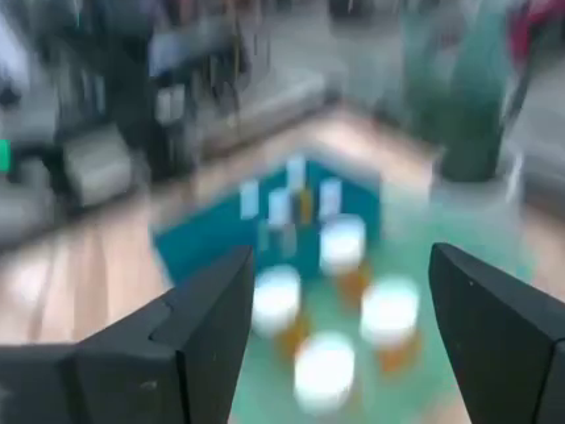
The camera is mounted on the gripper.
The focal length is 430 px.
Check whether the white cap at column 325, row 360 sits less than 10 cm away from the jaw tips.
=> no
